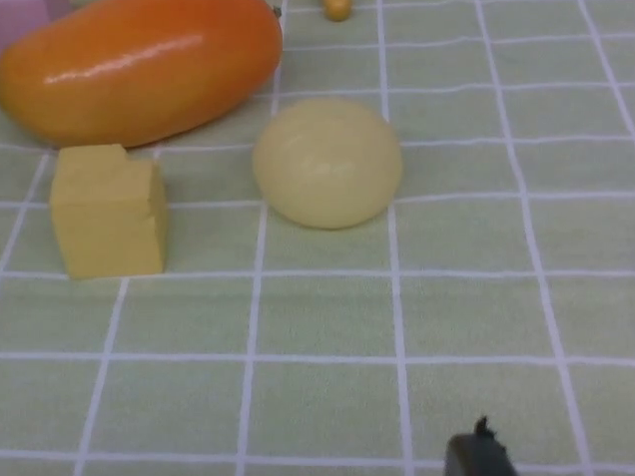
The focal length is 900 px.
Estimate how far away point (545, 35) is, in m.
0.422
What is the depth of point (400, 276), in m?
0.315
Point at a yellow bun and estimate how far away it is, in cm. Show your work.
Pixel: (327, 163)
Edge pixels: (253, 163), (402, 163)
Apparent size = 402 - 253 = 149 px
True size ~ 5.4 cm
Depth = focal length * true size / apparent size = 900 * 5.4 / 149 = 32.6 cm
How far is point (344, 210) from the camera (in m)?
0.325
